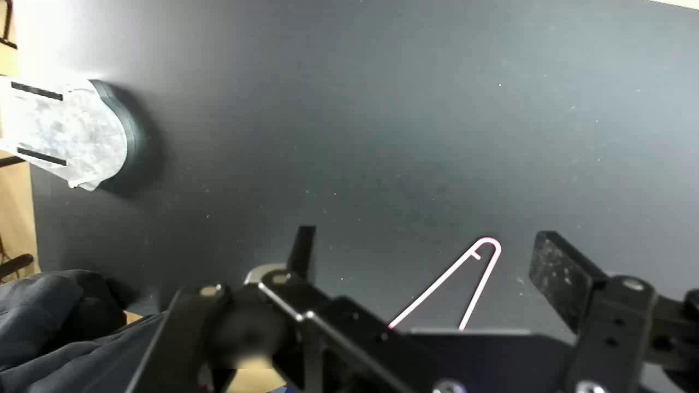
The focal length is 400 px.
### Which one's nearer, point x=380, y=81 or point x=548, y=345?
Point x=548, y=345.

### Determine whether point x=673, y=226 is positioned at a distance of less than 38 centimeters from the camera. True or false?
False.

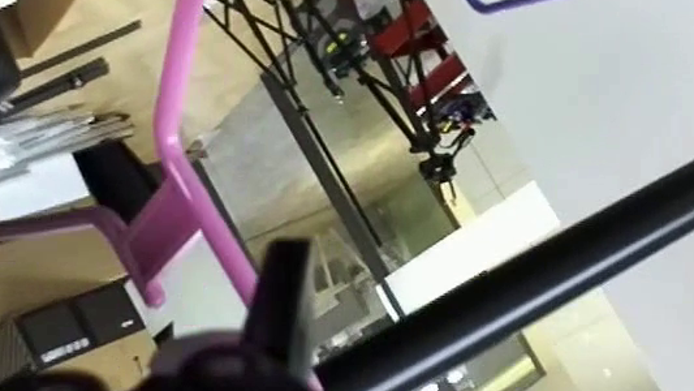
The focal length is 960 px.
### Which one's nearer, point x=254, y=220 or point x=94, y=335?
Point x=94, y=335.

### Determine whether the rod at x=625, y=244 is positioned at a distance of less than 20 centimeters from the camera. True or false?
False.

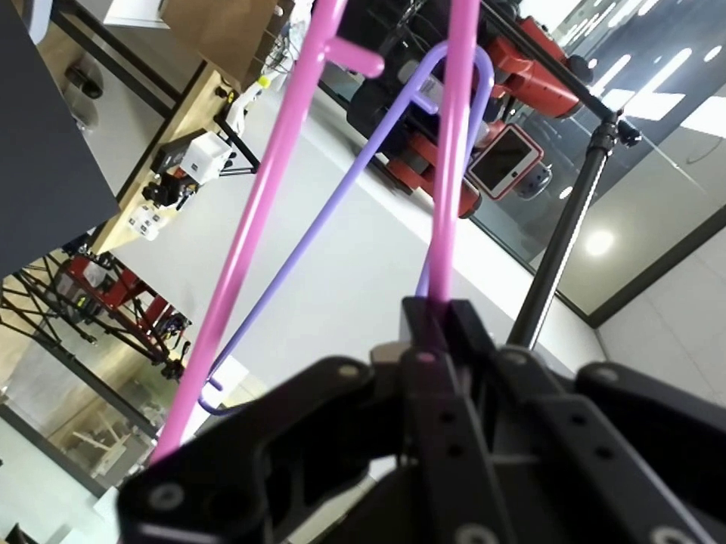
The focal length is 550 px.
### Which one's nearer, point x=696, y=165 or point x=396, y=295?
Point x=396, y=295.

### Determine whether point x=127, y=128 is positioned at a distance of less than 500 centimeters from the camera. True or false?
True.

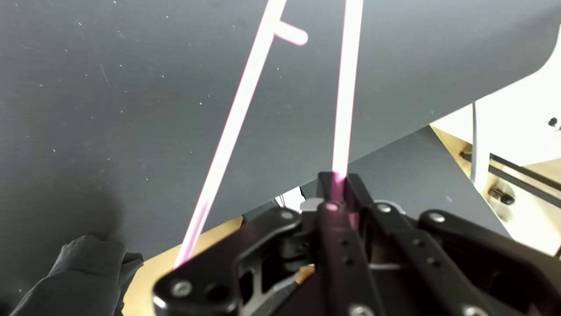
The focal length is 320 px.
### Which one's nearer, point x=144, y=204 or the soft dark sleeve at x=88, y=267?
The soft dark sleeve at x=88, y=267.

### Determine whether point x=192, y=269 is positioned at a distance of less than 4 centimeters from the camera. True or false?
False.

